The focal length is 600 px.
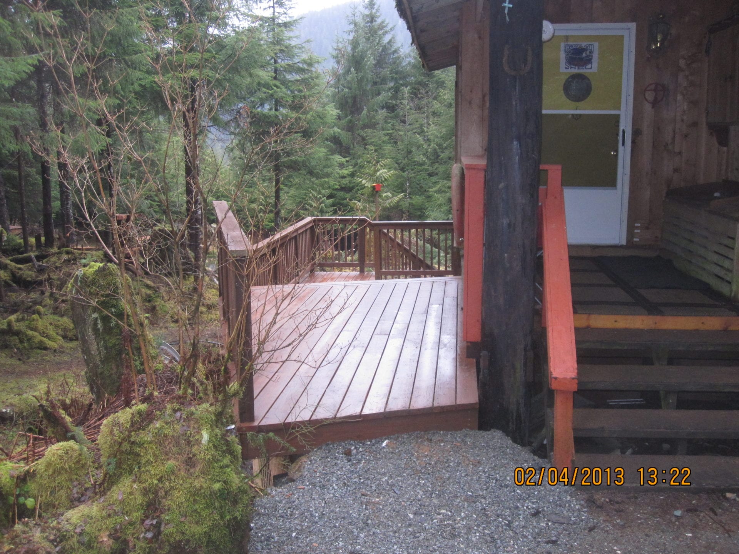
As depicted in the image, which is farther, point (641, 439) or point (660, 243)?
point (660, 243)

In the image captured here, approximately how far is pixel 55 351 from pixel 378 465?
5872 mm

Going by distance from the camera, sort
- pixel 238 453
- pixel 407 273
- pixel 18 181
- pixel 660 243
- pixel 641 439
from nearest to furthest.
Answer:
pixel 238 453 < pixel 641 439 < pixel 660 243 < pixel 407 273 < pixel 18 181

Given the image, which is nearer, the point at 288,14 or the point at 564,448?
the point at 564,448

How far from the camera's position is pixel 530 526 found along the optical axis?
2584 millimetres

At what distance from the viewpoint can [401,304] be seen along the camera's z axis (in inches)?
220

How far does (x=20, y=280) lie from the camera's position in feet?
29.1

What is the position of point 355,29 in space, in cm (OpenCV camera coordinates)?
(-70, -1198, 2906)

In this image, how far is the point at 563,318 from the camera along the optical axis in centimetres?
311

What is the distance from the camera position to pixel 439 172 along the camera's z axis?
2381 centimetres

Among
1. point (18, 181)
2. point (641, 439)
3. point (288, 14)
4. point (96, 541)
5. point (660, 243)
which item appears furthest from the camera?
point (288, 14)

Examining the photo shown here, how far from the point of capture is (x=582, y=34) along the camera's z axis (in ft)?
17.8

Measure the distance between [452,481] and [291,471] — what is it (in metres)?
0.86

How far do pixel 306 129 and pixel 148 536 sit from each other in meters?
15.1

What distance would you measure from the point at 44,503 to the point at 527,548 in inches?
73.4

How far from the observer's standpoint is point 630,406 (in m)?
3.97

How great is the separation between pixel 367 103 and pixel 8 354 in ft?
72.8

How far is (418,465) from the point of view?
300 centimetres

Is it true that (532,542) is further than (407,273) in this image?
No

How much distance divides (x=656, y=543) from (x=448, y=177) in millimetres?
21844

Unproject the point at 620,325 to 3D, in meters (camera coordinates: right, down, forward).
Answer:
(1.53, 0.30, 3.67)

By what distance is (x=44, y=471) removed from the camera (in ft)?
7.22

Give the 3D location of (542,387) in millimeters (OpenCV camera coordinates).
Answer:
(1126, 720, 3904)
